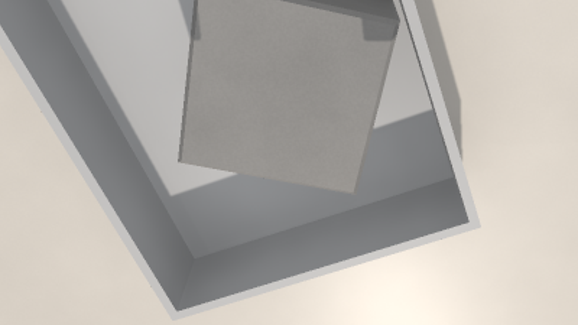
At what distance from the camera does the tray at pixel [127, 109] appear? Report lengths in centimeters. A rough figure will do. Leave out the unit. 26
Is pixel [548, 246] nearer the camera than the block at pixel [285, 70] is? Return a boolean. False
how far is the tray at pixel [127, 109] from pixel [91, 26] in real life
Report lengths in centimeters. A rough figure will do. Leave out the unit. 3
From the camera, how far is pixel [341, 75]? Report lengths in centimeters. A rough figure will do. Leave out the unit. 19
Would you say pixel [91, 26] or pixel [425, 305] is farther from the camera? pixel [425, 305]
